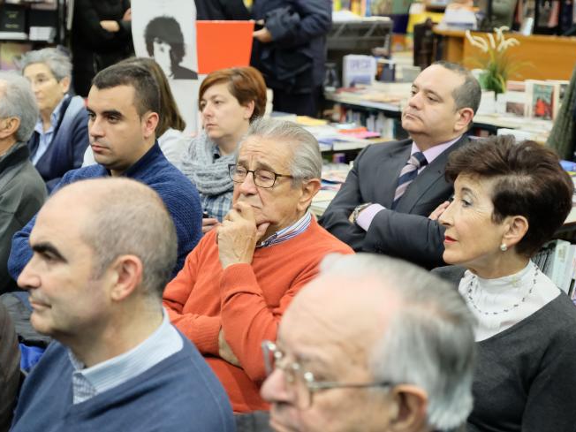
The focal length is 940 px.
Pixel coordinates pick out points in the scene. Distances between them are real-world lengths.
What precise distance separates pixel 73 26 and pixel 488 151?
5.06 m

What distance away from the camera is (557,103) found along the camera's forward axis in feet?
19.9

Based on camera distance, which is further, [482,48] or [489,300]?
[482,48]

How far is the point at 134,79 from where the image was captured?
3347 mm

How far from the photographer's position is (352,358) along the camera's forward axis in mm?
1341

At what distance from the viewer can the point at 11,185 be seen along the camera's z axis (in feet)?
11.9

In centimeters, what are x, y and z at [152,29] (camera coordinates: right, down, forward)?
(-73, -100, 503)

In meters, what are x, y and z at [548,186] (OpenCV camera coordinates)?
(0.66, -0.07, 2.42)

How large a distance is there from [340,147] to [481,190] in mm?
2772

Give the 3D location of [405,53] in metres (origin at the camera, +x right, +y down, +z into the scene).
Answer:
(1.28, -1.76, 10.22)

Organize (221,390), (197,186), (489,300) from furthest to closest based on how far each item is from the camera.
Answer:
1. (197,186)
2. (489,300)
3. (221,390)

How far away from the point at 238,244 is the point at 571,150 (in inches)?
144

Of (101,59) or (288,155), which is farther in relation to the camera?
(101,59)

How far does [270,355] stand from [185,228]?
1698 millimetres

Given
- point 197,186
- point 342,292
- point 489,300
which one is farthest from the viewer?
point 197,186

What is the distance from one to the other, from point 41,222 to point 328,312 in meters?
0.72

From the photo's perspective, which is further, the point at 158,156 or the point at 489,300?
the point at 158,156

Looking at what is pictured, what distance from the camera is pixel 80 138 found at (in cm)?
481

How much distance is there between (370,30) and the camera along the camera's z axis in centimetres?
824

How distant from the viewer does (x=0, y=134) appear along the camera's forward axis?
3864 mm

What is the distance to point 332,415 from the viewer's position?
135cm

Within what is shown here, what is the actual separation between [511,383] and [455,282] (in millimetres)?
369

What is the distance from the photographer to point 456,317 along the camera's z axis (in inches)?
53.9
